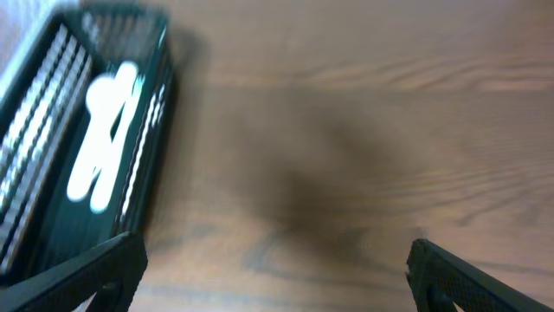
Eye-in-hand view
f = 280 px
[request] How far must the arm move sideways so the gripper is aligned with the black basket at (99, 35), in mm? A rough figure will do. Format: JSON Use signs: + is right.
[reply] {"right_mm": -210}
[request] Robot, how far forward along the approach axis is the black basket from your fingertips, in mm? A rough figure will do. Format: JSON
[reply] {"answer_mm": 285}
[request] Find how much the black basket is above or below the end effector axis, per the wrist camera. Give it in mm. A rough figure will do. Format: JSON Count down as positive.
[reply] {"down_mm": -62}
